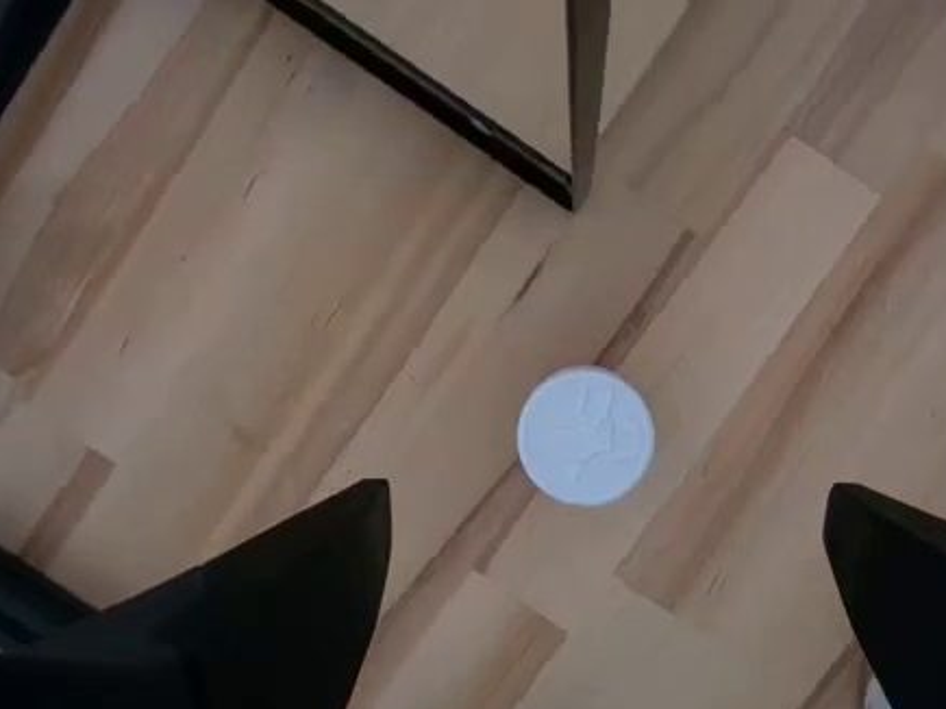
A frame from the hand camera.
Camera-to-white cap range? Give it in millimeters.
About 193 mm
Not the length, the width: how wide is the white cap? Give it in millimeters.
About 37 mm
